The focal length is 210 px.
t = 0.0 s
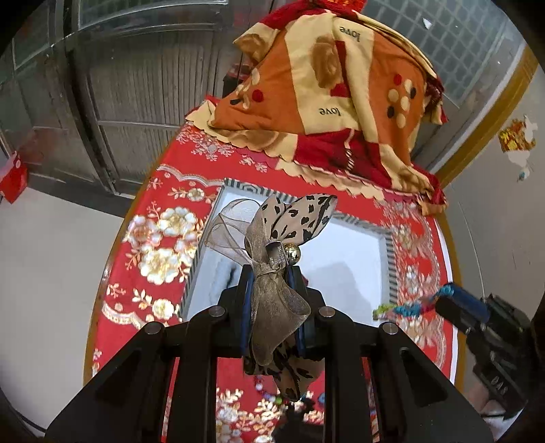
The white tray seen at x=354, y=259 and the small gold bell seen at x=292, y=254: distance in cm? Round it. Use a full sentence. A straight line from the white tray seen at x=354, y=259 to the small gold bell seen at x=292, y=254 would be 27 cm long.
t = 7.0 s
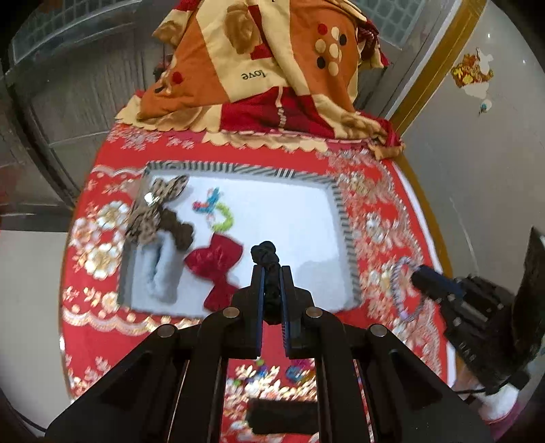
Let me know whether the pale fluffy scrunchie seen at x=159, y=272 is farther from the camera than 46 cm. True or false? False.
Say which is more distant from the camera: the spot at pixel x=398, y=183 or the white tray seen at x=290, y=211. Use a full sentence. Between the white tray seen at x=290, y=211 and the spot at pixel x=398, y=183, the one that lies farther from the camera is the spot at pixel x=398, y=183.
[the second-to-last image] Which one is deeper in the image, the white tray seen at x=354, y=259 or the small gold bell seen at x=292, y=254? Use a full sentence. Of the small gold bell seen at x=292, y=254 and the white tray seen at x=354, y=259, the one sitting further away is the white tray.
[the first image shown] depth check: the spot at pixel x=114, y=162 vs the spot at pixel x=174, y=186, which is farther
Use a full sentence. Between the spot at pixel x=114, y=162 and the spot at pixel x=174, y=186, the one lying at greater depth is the spot at pixel x=114, y=162.
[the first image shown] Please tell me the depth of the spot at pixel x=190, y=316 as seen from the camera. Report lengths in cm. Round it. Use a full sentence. The distance between the lens and the spot at pixel x=190, y=316 is 25 cm.
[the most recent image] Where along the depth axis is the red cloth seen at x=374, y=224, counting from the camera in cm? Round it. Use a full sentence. The camera is separated from the red cloth seen at x=374, y=224 by 39 cm.
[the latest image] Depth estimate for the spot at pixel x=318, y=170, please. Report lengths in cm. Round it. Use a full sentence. The camera sees the spot at pixel x=318, y=170 at a depth of 42 cm.
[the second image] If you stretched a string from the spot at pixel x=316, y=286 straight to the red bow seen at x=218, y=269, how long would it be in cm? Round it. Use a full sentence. The distance from the spot at pixel x=316, y=286 to the red bow seen at x=218, y=269 is 15 cm.
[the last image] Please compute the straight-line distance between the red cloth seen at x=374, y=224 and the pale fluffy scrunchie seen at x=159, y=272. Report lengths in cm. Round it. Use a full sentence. Taking depth into account, the red cloth seen at x=374, y=224 and the pale fluffy scrunchie seen at x=159, y=272 are 39 cm apart.
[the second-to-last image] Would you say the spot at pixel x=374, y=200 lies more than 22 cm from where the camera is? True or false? True.
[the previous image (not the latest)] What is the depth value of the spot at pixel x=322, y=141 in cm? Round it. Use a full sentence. The camera sees the spot at pixel x=322, y=141 at a depth of 46 cm.
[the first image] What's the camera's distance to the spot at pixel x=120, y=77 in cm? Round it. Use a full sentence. The distance from the camera to the spot at pixel x=120, y=77 is 50 cm.
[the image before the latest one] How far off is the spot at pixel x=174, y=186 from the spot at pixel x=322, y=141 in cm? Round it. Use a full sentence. Going straight from the spot at pixel x=322, y=141 to the spot at pixel x=174, y=186 covers 34 cm.
